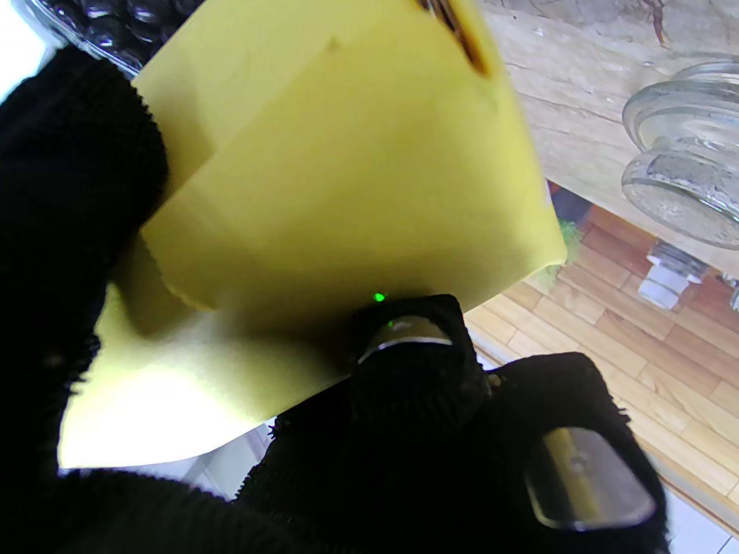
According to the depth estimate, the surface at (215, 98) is 7.1 cm from the camera.
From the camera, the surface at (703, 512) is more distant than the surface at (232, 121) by 38.1 cm.
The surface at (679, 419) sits 47.2 cm from the camera.
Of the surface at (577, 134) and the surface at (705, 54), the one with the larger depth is the surface at (577, 134).
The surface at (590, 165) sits 34.4 cm from the camera.
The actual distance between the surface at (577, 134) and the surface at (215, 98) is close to 30.2 cm.
